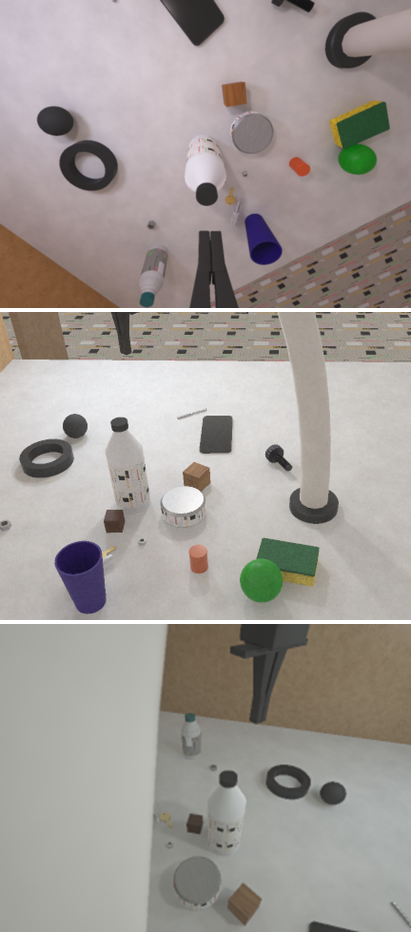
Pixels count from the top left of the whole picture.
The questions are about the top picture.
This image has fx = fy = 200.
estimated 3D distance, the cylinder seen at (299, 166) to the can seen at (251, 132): 13 cm.
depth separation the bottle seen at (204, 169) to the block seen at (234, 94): 7 cm.
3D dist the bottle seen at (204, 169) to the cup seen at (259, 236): 24 cm.
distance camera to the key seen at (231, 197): 49 cm.
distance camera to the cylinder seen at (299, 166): 43 cm.
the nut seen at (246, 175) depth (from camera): 47 cm.
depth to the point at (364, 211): 53 cm.
